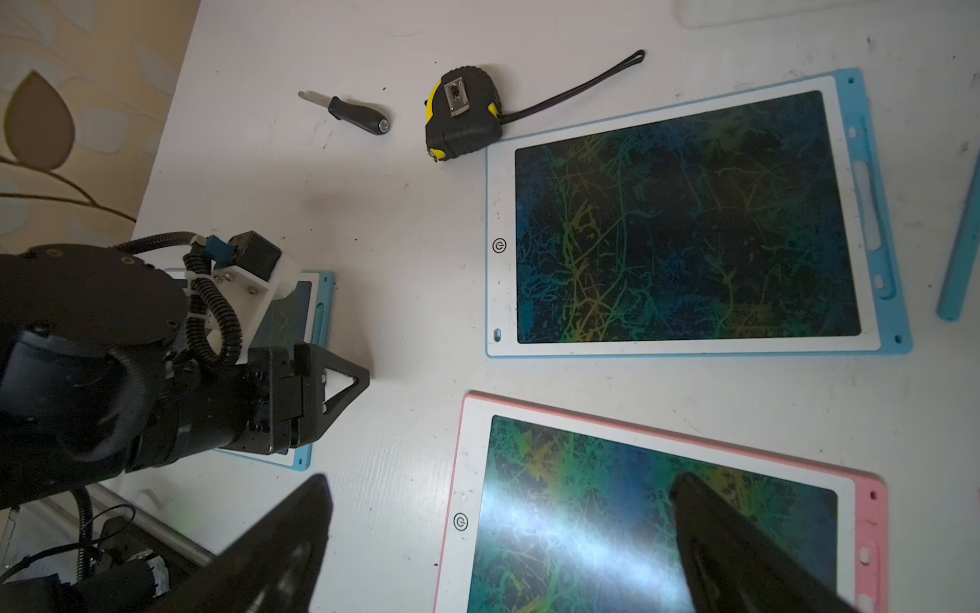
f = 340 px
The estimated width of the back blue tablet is 0.188 m.
